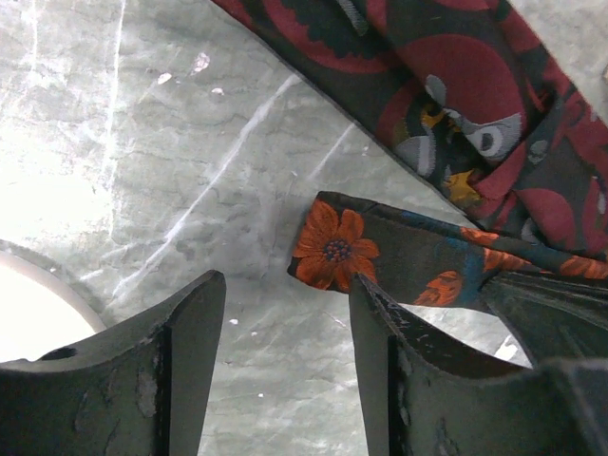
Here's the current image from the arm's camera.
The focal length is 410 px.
farther from camera (the spot at pixel column 480, row 228 vs the spot at pixel column 108, row 152): the spot at pixel column 480, row 228
the spot at pixel column 72, row 161 camera distance: 14cm
the spot at pixel column 148, row 36 distance to camera: 13cm
which nearer the spot at pixel column 460, row 149 or the spot at pixel column 21, row 187: the spot at pixel column 21, row 187
lens-to-spot at pixel column 93, row 28 distance: 12cm
